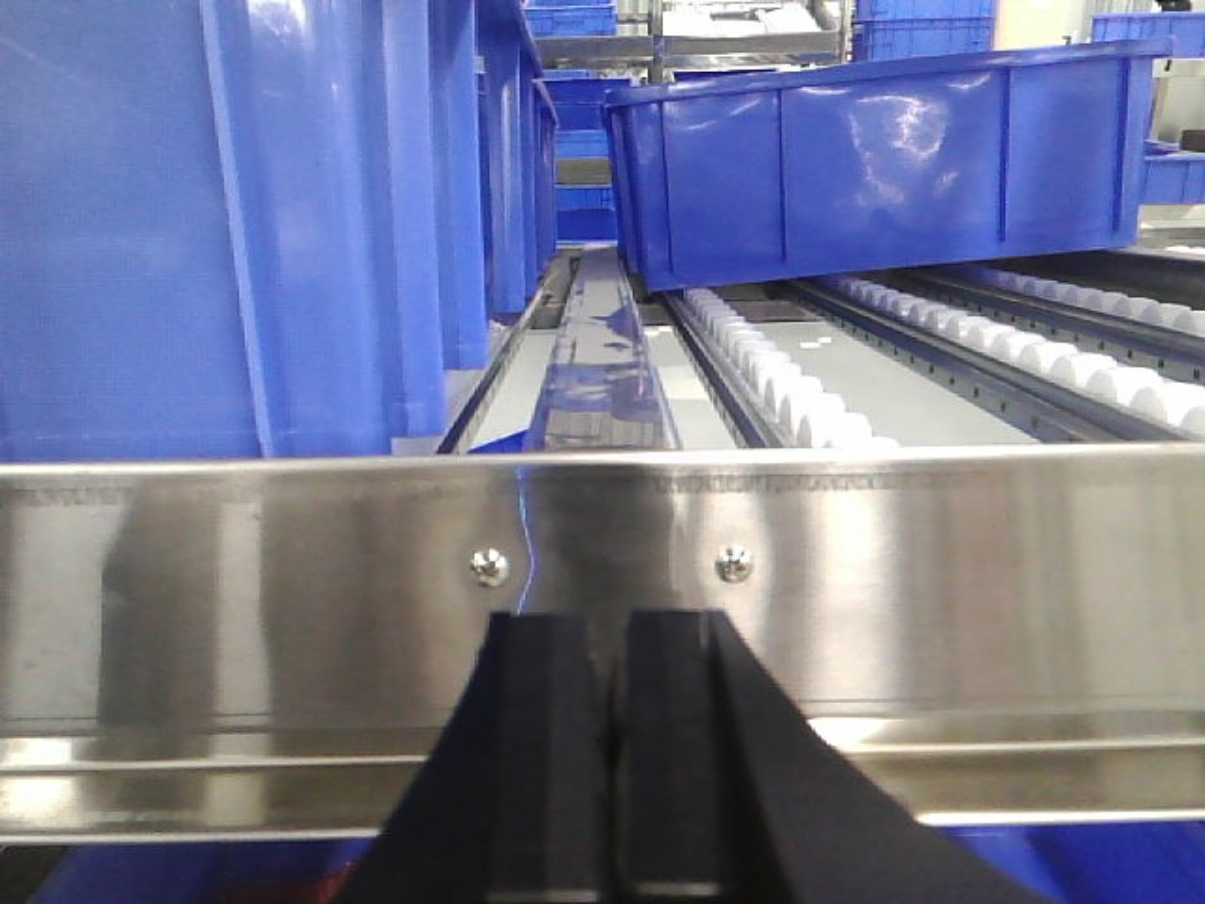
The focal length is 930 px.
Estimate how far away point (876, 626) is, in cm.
22.2
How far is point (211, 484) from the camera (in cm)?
21.5
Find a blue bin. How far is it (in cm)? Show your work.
Position in the image: (985, 155)
Edge pixels: (616, 190), (1141, 141)
Apparent size = √((1141 − 616)² + (190 − 141)²) = 527 px
Actual size ≈ 44.4 cm
Distance from the camera = focal length × actual size / apparent size = 930 × 44.4 / 527 = 78.4 cm
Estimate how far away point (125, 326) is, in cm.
23.6
